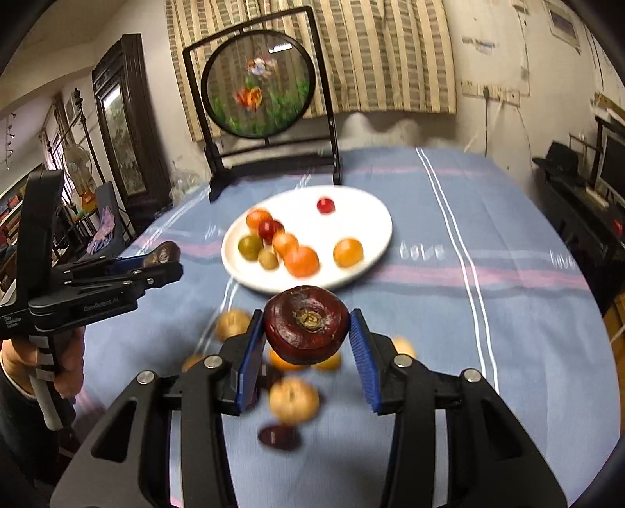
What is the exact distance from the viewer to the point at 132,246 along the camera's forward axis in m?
0.47

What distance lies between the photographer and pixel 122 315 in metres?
0.31

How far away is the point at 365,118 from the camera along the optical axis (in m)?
1.01

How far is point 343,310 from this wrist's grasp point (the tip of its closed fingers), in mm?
23

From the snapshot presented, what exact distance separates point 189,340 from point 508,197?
60.4 centimetres

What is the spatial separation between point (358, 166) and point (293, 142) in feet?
0.58

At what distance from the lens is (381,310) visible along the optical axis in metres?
0.25

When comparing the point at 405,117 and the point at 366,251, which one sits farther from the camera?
the point at 405,117

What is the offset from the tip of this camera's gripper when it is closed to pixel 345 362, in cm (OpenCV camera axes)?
(3.3, 6.6, 8.1)

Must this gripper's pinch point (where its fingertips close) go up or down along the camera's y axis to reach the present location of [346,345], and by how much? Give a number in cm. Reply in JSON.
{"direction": "down", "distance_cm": 5.3}

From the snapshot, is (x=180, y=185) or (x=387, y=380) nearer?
(x=387, y=380)

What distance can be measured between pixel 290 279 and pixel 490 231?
310 mm

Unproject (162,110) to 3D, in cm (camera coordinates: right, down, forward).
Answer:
(-100.4, -98.7, 119.6)

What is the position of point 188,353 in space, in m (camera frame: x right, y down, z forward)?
(-0.145, 0.117, 0.243)

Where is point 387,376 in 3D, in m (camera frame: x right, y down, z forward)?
(0.026, 0.040, 0.069)

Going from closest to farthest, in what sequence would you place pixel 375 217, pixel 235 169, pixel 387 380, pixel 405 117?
pixel 387 380
pixel 375 217
pixel 235 169
pixel 405 117

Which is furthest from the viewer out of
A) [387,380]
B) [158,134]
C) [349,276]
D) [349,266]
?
[158,134]

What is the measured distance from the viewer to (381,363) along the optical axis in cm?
7.4

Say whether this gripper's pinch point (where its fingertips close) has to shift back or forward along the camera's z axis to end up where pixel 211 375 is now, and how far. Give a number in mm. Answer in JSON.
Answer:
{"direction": "back", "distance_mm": 64}

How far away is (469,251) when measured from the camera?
0.901 feet

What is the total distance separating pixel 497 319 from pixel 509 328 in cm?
1.9

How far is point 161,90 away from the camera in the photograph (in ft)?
3.57

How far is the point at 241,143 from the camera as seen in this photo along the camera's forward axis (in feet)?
4.13

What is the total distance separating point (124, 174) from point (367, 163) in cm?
181.9

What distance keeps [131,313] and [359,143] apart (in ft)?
3.84

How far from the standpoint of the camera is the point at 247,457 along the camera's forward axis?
0.479 ft

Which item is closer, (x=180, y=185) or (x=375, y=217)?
(x=375, y=217)
